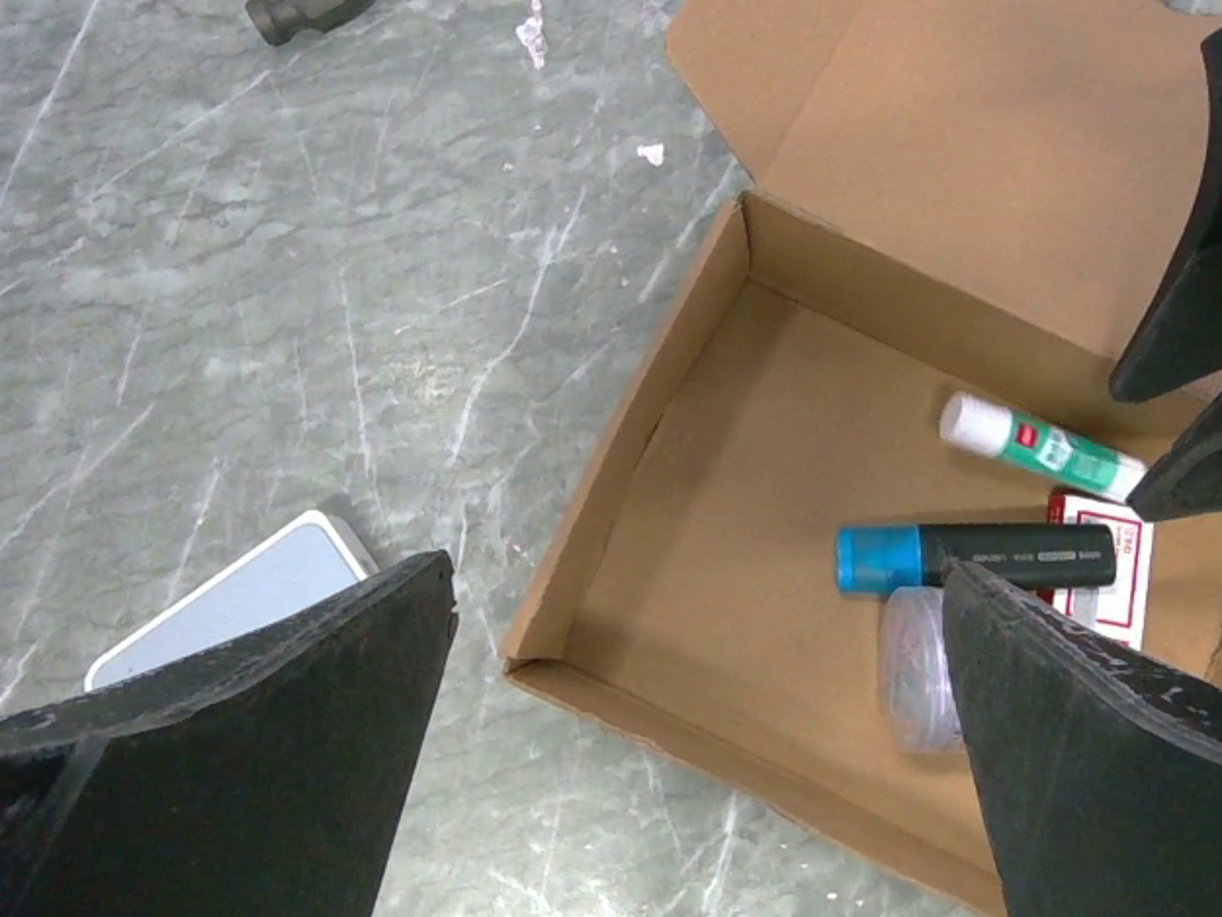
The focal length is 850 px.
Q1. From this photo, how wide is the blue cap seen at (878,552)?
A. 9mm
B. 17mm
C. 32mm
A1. C.

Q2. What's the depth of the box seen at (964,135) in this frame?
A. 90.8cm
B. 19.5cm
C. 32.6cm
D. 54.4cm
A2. C.

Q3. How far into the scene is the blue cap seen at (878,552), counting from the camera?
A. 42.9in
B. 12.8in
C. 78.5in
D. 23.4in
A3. B.

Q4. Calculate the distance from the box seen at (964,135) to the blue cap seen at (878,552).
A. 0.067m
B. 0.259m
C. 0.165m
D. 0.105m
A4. C.

